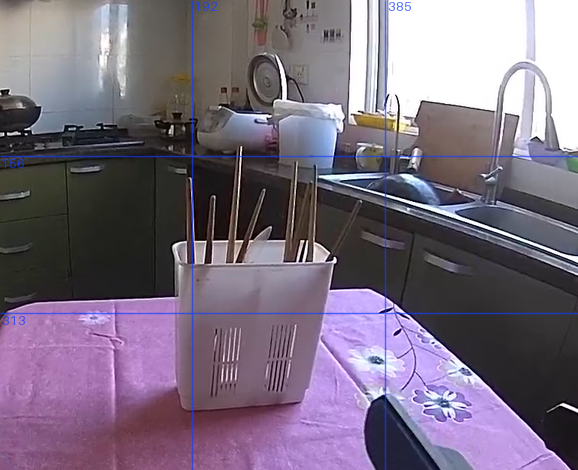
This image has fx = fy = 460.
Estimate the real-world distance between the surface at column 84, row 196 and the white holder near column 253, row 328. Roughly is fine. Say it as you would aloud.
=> one hundred fifty-nine centimetres
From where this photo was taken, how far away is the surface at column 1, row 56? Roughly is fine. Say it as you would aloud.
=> one hundred eighty centimetres
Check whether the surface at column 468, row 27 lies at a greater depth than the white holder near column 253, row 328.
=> yes
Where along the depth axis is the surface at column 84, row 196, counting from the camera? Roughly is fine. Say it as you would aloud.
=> one hundred seventy-six centimetres
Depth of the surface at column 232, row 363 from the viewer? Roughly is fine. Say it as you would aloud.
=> forty-two centimetres
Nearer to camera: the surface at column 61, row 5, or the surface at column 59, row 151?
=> the surface at column 59, row 151
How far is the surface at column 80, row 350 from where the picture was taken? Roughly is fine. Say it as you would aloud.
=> fifty centimetres
